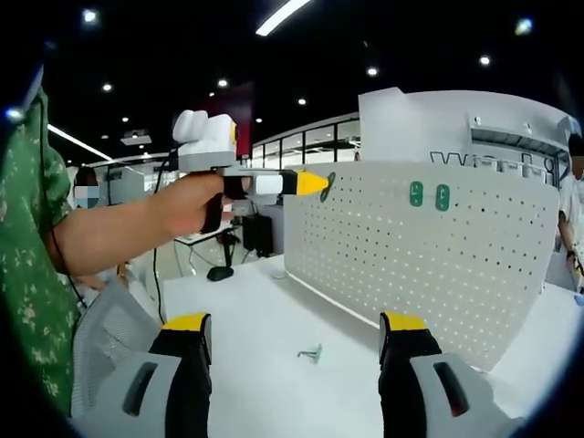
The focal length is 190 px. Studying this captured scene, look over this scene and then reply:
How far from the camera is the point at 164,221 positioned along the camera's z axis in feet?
0.57

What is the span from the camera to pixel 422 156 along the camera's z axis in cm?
206.7

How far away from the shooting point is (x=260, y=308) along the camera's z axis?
475 mm

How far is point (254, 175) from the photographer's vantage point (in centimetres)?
20.1

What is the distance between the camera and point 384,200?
1.145ft

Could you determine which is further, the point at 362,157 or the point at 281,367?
the point at 362,157

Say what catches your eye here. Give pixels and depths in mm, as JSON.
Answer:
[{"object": "plate", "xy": [430, 265], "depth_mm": 283}, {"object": "loose green hook", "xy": [315, 354], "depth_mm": 322}]

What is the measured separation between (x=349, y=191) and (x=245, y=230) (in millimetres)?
2641

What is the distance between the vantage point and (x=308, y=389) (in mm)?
241

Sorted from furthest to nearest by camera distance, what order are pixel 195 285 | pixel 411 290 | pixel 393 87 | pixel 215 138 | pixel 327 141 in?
pixel 327 141 > pixel 393 87 > pixel 195 285 > pixel 411 290 > pixel 215 138

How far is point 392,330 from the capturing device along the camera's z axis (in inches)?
3.07

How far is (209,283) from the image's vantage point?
587 mm

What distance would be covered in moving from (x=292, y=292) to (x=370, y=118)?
113.02 inches

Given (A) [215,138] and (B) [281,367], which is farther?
(B) [281,367]

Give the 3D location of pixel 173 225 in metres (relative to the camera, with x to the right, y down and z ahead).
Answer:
(-0.135, 0.000, 0.185)

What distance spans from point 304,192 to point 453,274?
29.3 centimetres

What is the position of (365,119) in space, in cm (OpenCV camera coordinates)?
(108.0, -162.9, 250.2)

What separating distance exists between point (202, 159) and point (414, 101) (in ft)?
9.88
